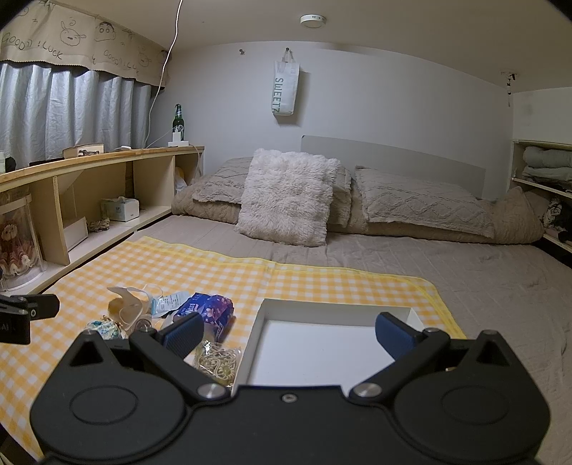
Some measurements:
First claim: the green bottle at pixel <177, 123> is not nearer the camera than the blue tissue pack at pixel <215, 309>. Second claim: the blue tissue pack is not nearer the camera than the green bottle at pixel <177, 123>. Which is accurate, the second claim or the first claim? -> The first claim
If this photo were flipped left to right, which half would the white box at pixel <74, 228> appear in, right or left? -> Right
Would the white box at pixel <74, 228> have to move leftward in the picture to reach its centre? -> No
